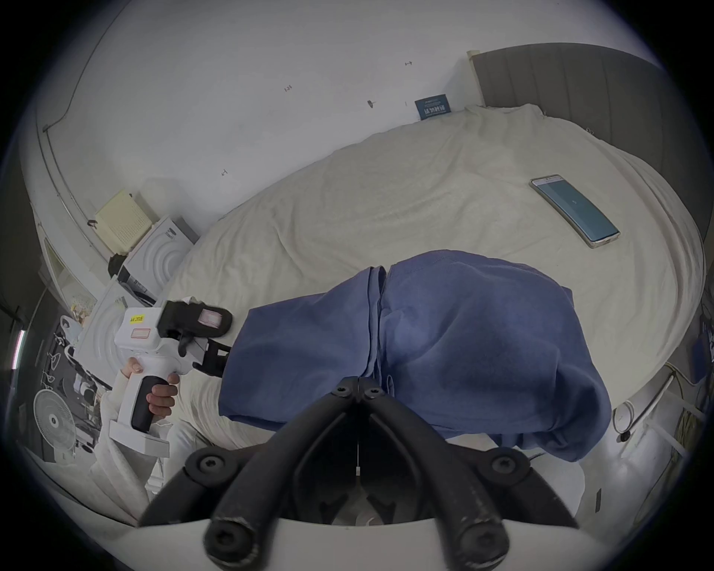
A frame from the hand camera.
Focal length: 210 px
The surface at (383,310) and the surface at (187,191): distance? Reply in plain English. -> It comes to 1.748 metres.
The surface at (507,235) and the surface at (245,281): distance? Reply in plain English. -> It comes to 0.483 metres.
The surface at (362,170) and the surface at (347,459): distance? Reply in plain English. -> It comes to 0.622 metres.
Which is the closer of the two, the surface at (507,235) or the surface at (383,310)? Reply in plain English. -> Should be the surface at (383,310).
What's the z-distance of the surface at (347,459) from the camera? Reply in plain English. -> I'd estimate 0.073 metres.
